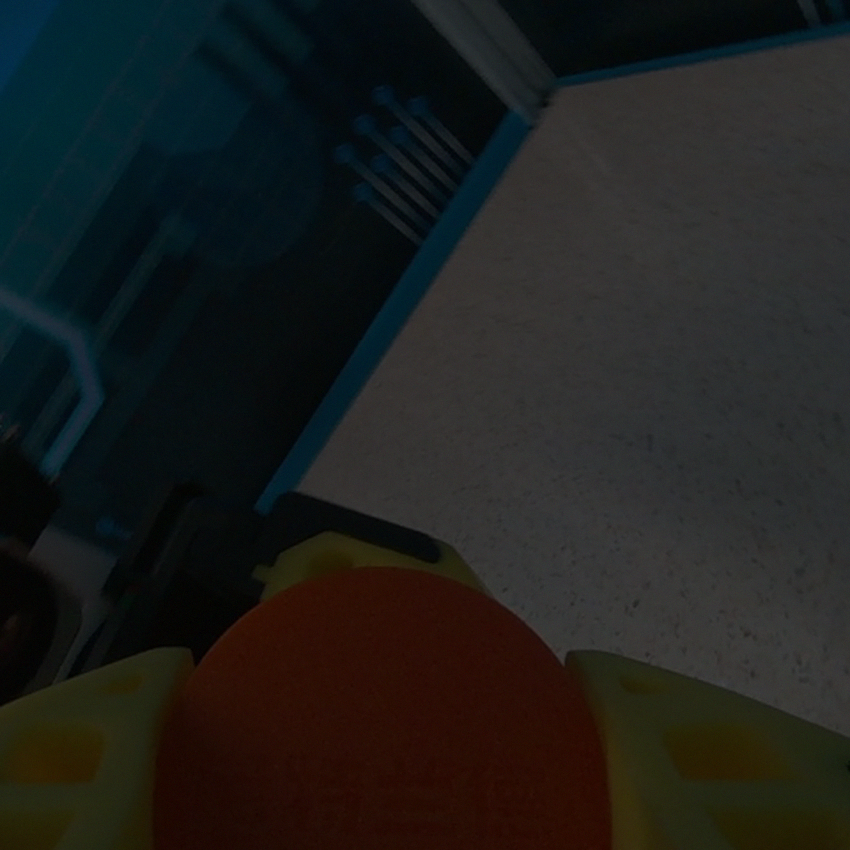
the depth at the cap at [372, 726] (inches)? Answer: The z-distance from the camera to the cap at [372, 726] is 2.8 inches.
